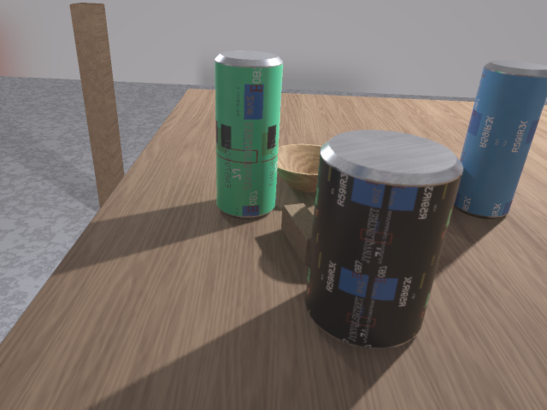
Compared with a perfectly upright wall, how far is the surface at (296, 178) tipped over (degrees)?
38°
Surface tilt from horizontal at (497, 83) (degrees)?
90°
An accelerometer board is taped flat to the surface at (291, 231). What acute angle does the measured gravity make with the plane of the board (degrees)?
0°
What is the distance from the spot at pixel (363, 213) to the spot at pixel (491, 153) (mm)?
221 mm
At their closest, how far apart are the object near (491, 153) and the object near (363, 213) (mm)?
147 mm
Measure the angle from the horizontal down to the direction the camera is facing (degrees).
27°
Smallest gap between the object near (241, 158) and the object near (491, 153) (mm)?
171 mm
